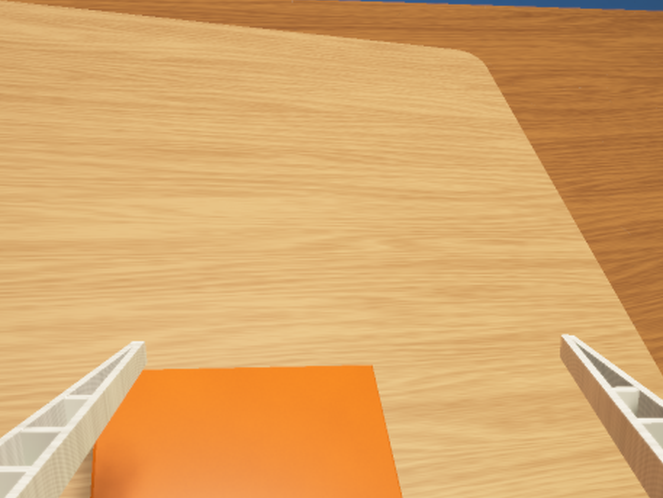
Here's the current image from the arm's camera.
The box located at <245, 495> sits 0.192 m from the camera.
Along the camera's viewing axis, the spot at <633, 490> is 0.273 m out.
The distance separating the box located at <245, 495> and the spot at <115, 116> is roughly 0.226 m.
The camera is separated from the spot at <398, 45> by 0.466 m.
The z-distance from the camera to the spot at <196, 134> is 0.359 m.
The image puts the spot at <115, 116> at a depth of 0.354 m.
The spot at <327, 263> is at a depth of 0.319 m.
